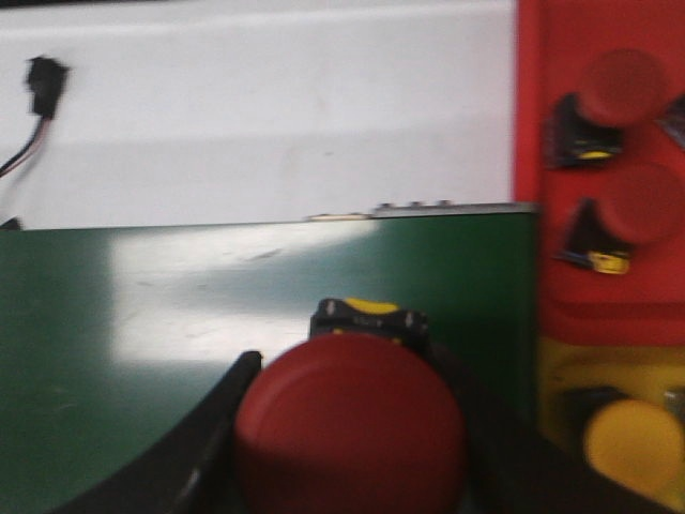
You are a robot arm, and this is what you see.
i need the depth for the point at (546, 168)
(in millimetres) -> 309 millimetres
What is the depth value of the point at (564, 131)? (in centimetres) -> 28.1 centimetres
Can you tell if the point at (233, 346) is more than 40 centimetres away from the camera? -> no
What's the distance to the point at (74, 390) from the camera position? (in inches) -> 10.2 inches
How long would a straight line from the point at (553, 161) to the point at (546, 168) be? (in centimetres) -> 0.8 centimetres
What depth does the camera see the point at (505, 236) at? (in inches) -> 9.6 inches
